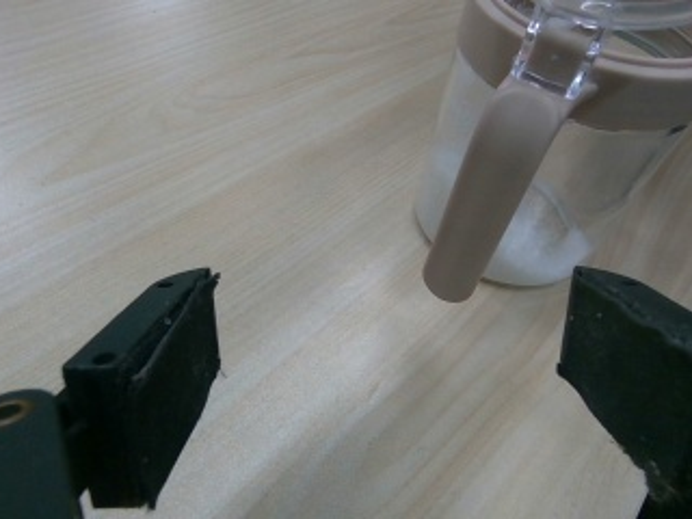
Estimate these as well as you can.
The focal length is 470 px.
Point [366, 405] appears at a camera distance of 15.1 cm.
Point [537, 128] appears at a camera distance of 10.9 cm.
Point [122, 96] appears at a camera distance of 24.5 cm.
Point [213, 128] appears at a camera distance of 23.6 cm.
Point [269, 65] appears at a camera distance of 28.0 cm.
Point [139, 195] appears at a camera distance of 20.1 cm.
